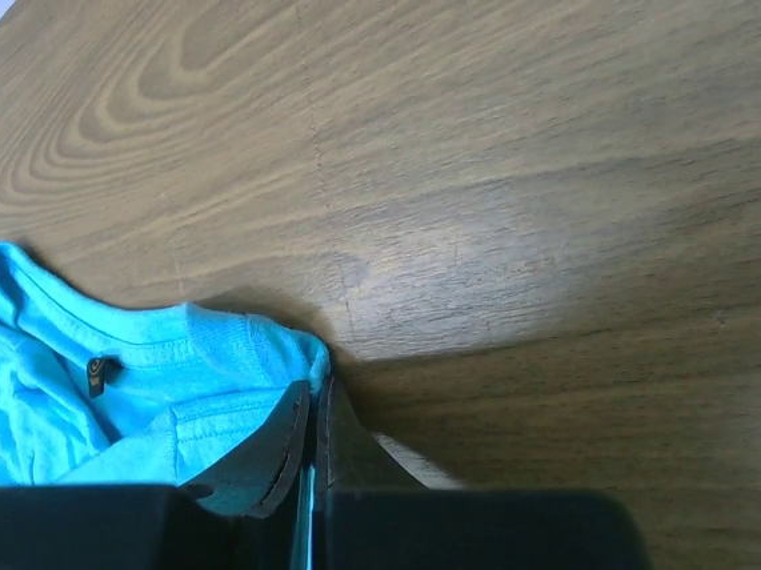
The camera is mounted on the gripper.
The left/right gap between the gripper fingers and the small dark label seen at (96, 369) measures 87 mm left.
From the hand's current position, the cloth seen at (196, 376) is to the left.
The forward distance from the fingertips along the gripper's axis to the small dark label seen at (96, 369) is 35 mm.
Depth-wise, along the approach, the cloth seen at (196, 376) lies in front of the fingers by 19 mm.
